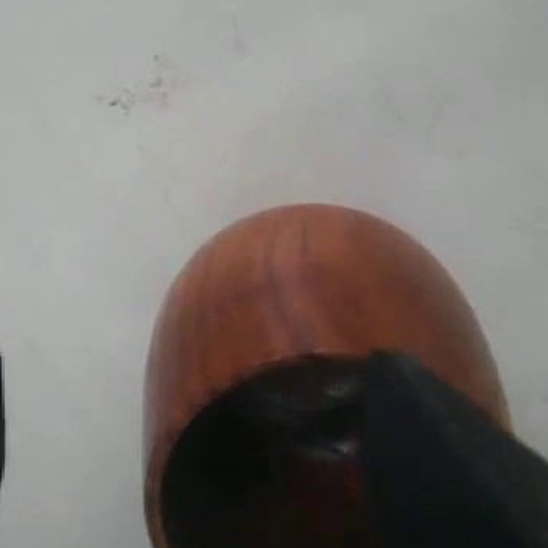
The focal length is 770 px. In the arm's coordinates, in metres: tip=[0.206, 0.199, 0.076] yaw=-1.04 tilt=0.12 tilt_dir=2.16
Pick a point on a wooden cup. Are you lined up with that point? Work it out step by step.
Wooden cup: pixel (275, 316)
Spot straight below the gripper: (198, 341)
Gap right in the image ≈ 0.012 m
Gap up in the image ≈ 0.005 m
Image right, in the arm's axes = (cos(yaw), sin(yaw)) = (cos(-1.04), sin(-1.04)) = (0.506, -0.862)
Image up, in the arm's axes = (-sin(yaw), cos(yaw)) = (0.862, 0.506)
Move = gap right · image right + gap up · image up = 0.012 · (0.506, -0.862) + 0.005 · (0.862, 0.506) = (0.010, -0.008) m
Target = tip + move = (0.206, 0.199) + (0.010, -0.008) = (0.216, 0.191) m
Length of the move = √(0.010² + (-0.008)²) = 0.013 m
Lined up (within 0.02 m)? 0.013 < 0.02, so yes
